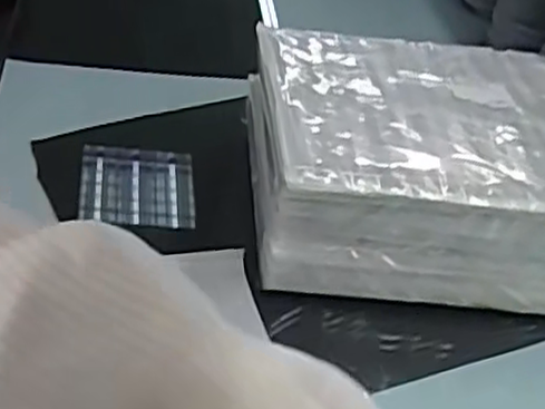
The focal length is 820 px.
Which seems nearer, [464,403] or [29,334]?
[29,334]

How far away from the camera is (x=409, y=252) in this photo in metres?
0.508

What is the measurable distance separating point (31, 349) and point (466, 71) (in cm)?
41.2

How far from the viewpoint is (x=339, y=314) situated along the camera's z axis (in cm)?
53.5

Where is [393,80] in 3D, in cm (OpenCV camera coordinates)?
(7.9, -8.2, 56.2)

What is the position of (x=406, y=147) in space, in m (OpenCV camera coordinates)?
(0.082, -0.035, 0.529)

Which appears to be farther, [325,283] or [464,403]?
[464,403]

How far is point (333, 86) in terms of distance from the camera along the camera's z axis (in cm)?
56.4

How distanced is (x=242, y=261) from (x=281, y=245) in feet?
0.131

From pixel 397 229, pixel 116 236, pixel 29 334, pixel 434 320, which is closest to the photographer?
pixel 29 334

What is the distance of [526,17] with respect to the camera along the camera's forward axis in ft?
2.785

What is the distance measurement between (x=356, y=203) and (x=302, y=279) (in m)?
0.065

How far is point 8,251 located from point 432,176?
28.5cm

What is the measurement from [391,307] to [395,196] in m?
0.091

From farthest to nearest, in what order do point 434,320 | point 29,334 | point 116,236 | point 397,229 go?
point 434,320 → point 397,229 → point 116,236 → point 29,334

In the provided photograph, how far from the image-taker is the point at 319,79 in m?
0.574

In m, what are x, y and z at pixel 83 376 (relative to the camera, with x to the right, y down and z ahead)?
(-0.061, 0.056, 0.259)

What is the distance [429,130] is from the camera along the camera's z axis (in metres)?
0.532

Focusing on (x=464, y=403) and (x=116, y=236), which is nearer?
(x=116, y=236)

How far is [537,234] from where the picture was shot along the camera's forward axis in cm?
50.2

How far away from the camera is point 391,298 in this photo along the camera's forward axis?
20.91 inches

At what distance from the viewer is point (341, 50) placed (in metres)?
0.599

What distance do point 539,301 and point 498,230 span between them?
0.072m
